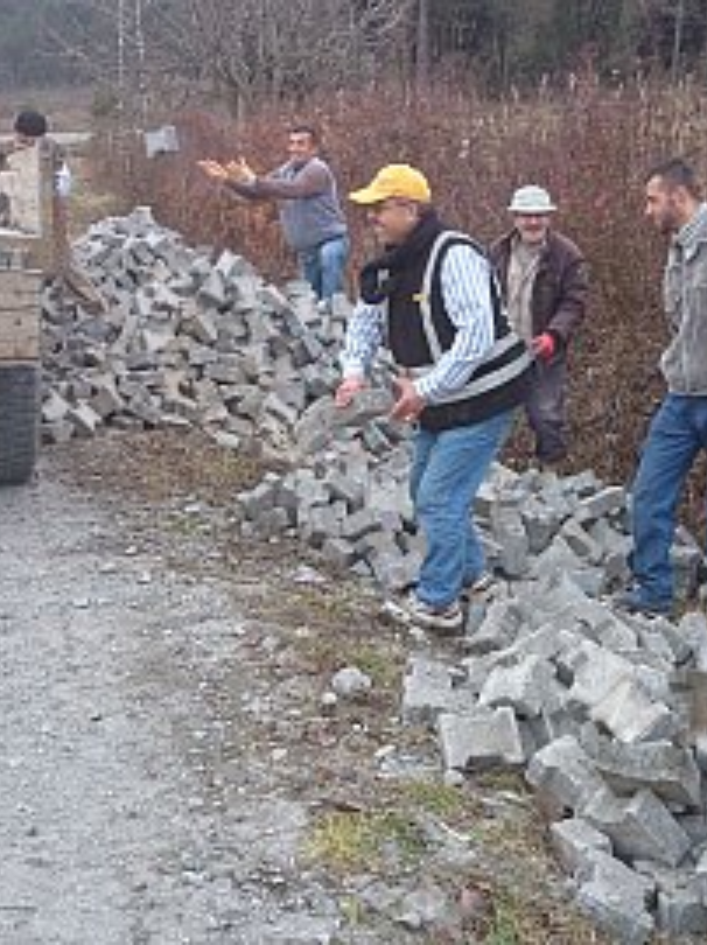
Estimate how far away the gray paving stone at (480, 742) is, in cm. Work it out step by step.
Endpoints: (437, 738), (522, 738)
Real size ~ 24.2 cm
Size in pixels = 522 - 437 = 85 px
Focal length ~ 1460 px
Depth = focal length * real size / size in pixels = 1460 * 24.2 / 85 = 415.7 cm
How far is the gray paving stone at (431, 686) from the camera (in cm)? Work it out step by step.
Endpoints: (400, 699), (472, 699)
Real size ~ 22.3 cm
Size in pixels = 472 - 400 = 72 px
Depth = focal length * real size / size in pixels = 1460 * 22.3 / 72 = 452.2 cm
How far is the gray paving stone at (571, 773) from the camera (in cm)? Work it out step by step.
Endpoints: (539, 748), (585, 807)
Real size ~ 19.9 cm
Size in pixels = sqrt((585 - 539)**2 + (807 - 748)**2) = 75 px
Depth = focal length * real size / size in pixels = 1460 * 19.9 / 75 = 387.4 cm
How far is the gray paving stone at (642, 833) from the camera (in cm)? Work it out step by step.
Endpoints: (605, 790), (675, 866)
Real size ~ 25.9 cm
Size in pixels = sqrt((675 - 605)**2 + (866 - 790)**2) = 103 px
Depth = focal length * real size / size in pixels = 1460 * 25.9 / 103 = 367.1 cm
